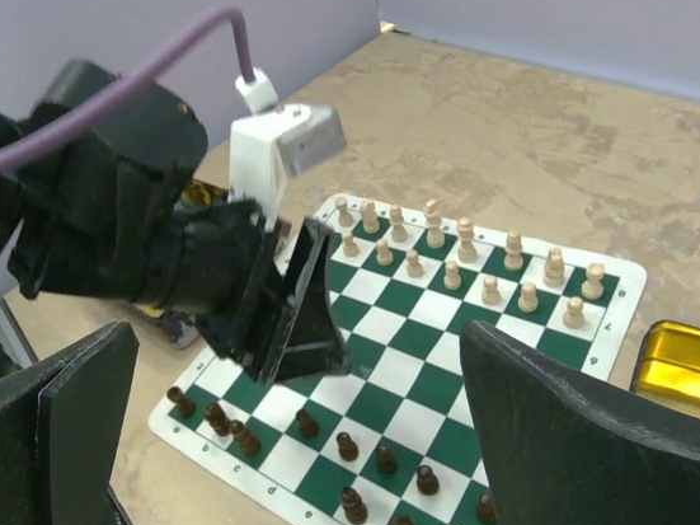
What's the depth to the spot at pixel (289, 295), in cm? Close to 31.2 cm.
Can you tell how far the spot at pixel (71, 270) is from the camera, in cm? The spot at pixel (71, 270) sits about 25.7 cm away.
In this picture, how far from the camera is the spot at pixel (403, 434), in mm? The camera is 436 mm from the spot at pixel (403, 434).
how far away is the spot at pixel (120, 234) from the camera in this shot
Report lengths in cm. Depth: 24.5 cm.
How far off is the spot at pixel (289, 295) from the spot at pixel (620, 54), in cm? Roughly 58.9 cm in a straight line.
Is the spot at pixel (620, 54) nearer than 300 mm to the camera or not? No.
